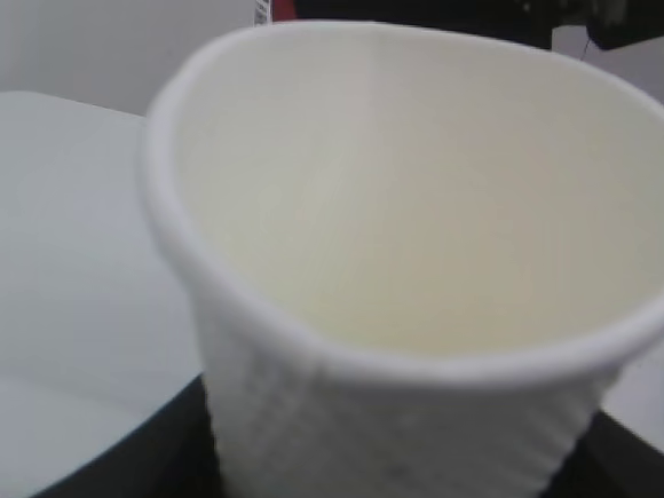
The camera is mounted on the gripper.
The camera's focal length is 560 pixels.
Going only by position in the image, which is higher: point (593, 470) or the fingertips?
The fingertips.
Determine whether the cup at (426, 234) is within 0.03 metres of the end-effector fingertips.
No.
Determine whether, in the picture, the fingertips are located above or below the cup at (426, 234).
Below.
